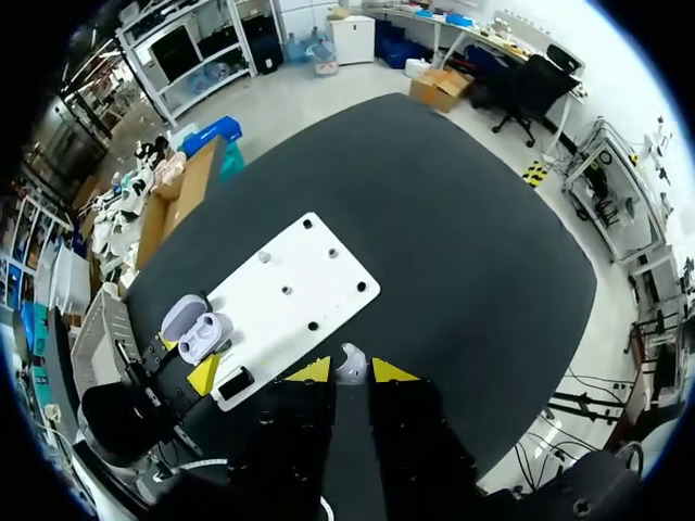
Relative to the camera, the case seen at (x=197, y=326) sits at a depth of 0.141m.
The direct distance between pixel (x=517, y=325) and the case seen at (x=197, y=326) works out to 0.401m.
In this image, the depth of pixel (x=307, y=176) is roughly 0.365m.
Measured from the camera, pixel (x=340, y=130) sits behind pixel (x=478, y=302) by 0.103m.
The depth at pixel (x=319, y=176) is 0.363m.
